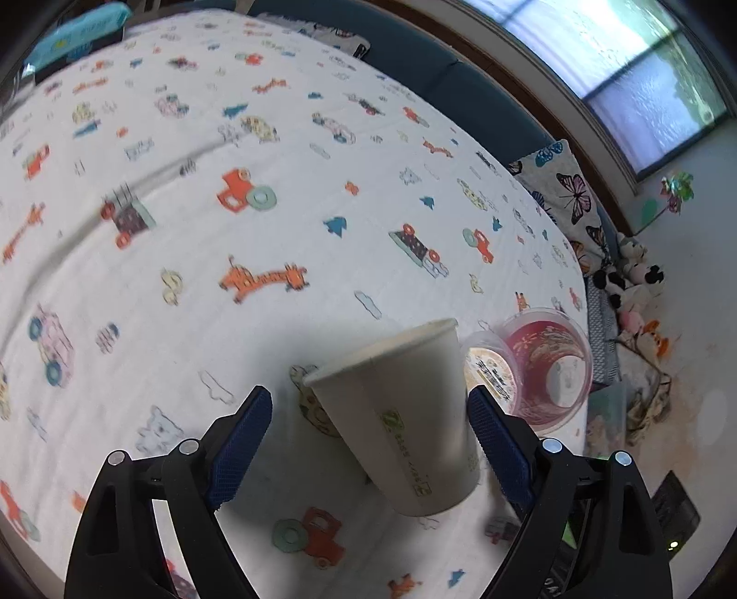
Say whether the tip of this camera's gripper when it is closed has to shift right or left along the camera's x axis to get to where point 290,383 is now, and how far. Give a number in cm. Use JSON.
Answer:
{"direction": "left", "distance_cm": 4.0}

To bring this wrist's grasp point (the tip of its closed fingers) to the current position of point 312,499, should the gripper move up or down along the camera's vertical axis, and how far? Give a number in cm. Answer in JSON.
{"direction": "down", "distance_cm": 6.3}

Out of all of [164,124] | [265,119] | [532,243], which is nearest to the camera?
[164,124]

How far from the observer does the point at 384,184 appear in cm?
23.3

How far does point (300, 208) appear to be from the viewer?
7.19 inches

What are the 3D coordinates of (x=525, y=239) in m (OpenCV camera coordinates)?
(0.216, -0.101, 0.337)

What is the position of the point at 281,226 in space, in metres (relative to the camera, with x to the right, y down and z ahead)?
(-0.056, -0.057, 0.172)

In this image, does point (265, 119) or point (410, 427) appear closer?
point (410, 427)

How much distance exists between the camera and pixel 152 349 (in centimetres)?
11.3

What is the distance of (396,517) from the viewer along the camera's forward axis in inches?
5.51

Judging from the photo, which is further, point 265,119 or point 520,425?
point 265,119

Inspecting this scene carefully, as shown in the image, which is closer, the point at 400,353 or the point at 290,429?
the point at 400,353

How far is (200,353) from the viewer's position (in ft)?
0.412

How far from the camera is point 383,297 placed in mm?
190

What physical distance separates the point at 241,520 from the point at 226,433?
7.1 centimetres

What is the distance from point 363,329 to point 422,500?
105mm

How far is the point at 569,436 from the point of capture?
24.9 centimetres

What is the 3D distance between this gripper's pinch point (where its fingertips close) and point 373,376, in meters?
0.035

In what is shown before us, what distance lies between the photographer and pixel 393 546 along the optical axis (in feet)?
0.429

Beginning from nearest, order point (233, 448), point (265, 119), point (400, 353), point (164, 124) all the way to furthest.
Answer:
point (233, 448) → point (400, 353) → point (164, 124) → point (265, 119)

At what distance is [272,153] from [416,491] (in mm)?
241

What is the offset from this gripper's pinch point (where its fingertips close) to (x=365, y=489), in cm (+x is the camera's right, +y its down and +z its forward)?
(-0.1, 6.5, 0.9)

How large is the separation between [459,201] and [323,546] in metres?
0.326

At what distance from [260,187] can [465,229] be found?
19.6cm

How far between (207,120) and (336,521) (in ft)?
1.017

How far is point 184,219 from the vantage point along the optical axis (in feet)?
0.465

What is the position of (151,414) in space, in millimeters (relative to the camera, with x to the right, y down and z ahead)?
(-106, 49, 102)
